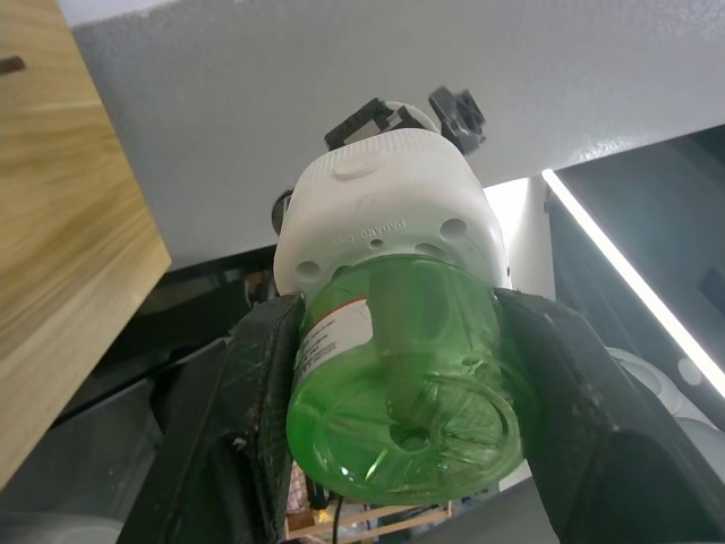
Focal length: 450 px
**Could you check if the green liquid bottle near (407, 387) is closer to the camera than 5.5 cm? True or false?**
false

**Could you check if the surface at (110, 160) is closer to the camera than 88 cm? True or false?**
true

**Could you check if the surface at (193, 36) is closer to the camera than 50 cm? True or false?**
false

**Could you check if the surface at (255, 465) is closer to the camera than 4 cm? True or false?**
false

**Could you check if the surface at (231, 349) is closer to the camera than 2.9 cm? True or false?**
false

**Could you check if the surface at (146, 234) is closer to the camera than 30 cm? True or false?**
false

